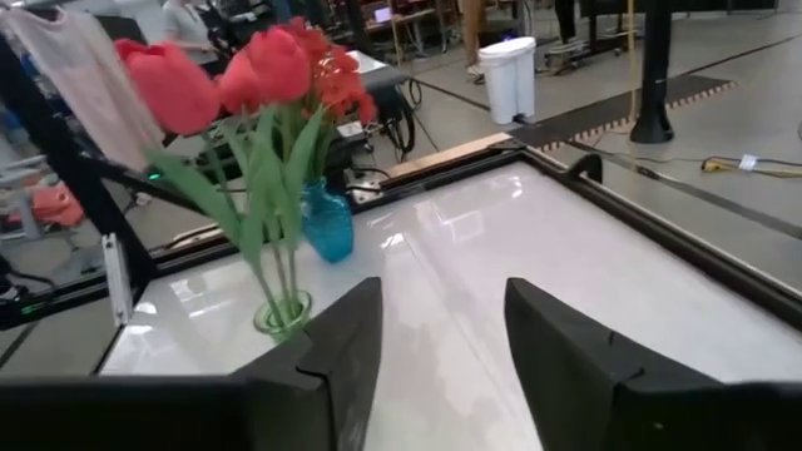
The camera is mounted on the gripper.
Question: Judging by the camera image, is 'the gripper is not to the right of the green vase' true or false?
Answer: false

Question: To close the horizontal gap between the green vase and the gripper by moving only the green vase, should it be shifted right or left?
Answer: right

